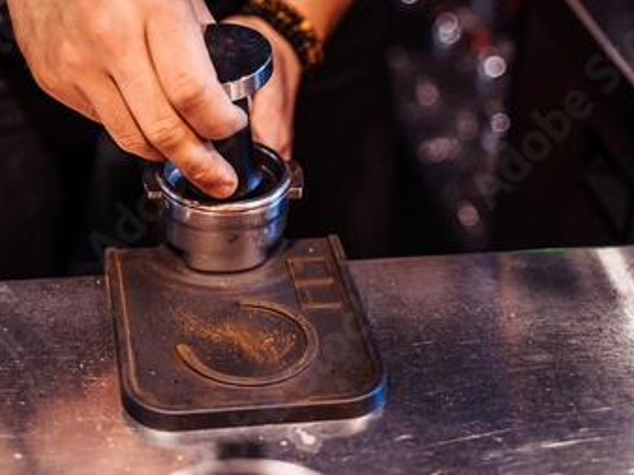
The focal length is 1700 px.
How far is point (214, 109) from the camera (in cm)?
75.1
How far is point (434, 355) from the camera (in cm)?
76.5
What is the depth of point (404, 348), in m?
0.769
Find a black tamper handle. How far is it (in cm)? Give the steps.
Location: (241, 85)
Edge pixels: (235, 25), (244, 196)
Apparent span = √((244 - 235)² + (196 - 25)²) = 171 px
Physical span ≈ 7.7 cm
Distance = focal length · physical span / apparent span = 1700 · 7.7 / 171 = 76.5 cm
